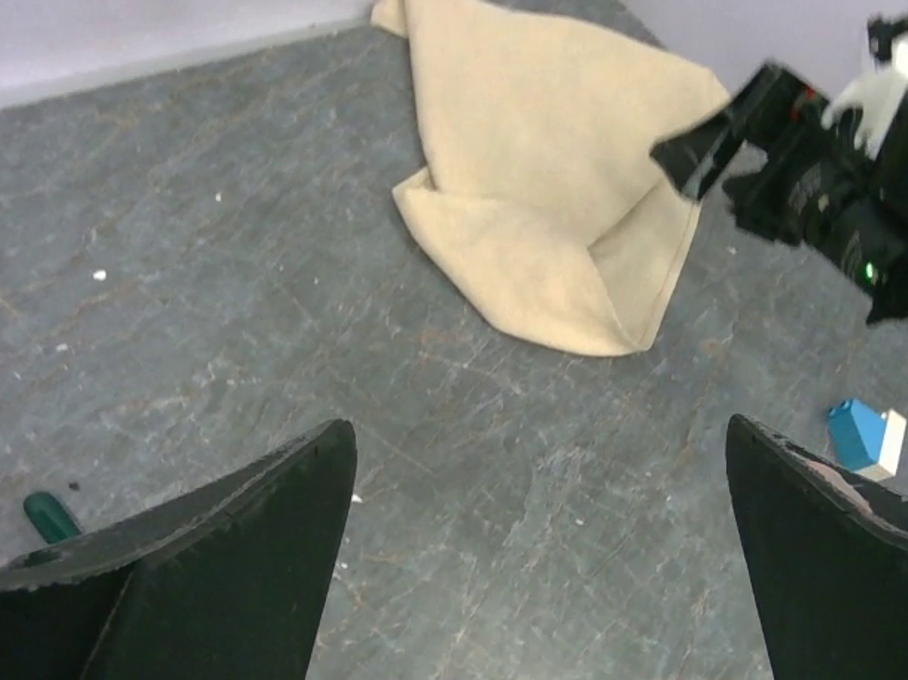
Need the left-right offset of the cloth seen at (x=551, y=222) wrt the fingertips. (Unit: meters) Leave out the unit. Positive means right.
0.01
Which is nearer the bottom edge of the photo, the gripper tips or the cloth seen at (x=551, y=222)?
the gripper tips
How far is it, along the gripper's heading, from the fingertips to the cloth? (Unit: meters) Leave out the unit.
0.36
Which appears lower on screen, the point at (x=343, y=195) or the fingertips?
the fingertips
